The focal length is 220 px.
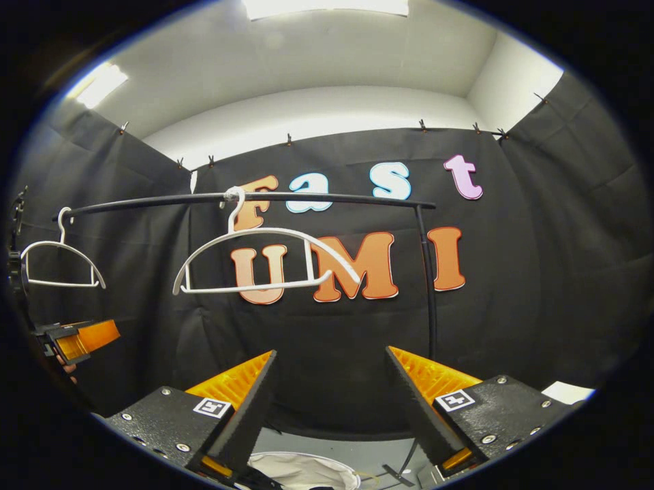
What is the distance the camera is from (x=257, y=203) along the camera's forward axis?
1.100 metres

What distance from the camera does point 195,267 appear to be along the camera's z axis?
1057 mm

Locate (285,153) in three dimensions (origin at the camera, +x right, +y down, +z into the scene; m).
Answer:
(-0.231, -0.591, 1.122)

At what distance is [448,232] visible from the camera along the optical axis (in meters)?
0.825

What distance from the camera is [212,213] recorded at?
1.149 meters

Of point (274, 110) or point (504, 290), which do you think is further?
point (274, 110)

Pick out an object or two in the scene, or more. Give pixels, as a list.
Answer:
- white laundry hamper (303, 470)
- white sheet (564, 390)

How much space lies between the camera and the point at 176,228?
1041 mm

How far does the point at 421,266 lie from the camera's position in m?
0.849

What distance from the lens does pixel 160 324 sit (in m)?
0.778

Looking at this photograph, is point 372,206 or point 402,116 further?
point 402,116

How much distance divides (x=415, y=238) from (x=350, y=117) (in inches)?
57.54

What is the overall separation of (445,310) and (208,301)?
3.866ft

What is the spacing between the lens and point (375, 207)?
0.942 meters

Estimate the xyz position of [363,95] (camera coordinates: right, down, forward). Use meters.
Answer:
(0.379, -1.748, 1.718)

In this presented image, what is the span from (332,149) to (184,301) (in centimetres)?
122.7

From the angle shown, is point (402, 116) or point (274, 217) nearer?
point (274, 217)

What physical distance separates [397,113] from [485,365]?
89.33 inches
